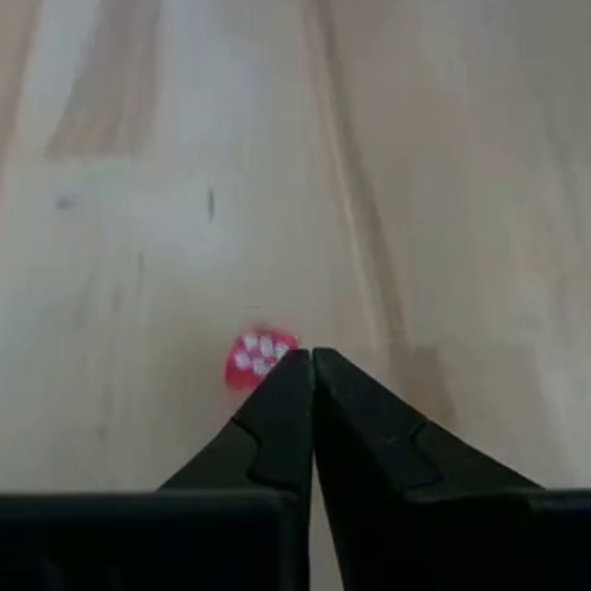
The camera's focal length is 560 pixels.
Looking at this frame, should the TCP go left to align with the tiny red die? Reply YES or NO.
YES

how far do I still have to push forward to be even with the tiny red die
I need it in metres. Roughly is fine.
0.02

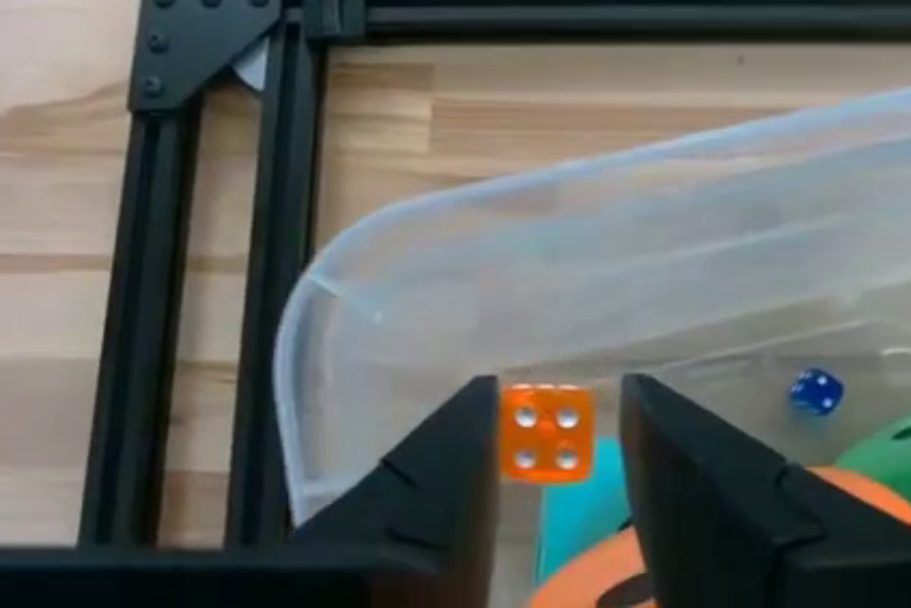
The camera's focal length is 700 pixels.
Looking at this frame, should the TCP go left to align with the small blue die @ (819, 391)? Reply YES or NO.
NO

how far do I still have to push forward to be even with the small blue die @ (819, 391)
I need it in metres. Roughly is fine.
0.14

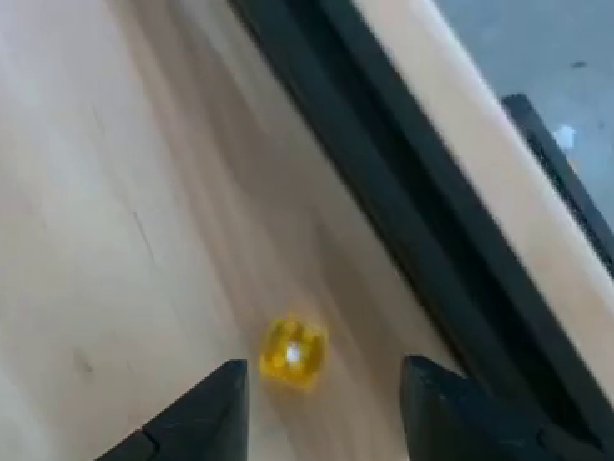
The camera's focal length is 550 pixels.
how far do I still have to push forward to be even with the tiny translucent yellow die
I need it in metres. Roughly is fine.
0.02

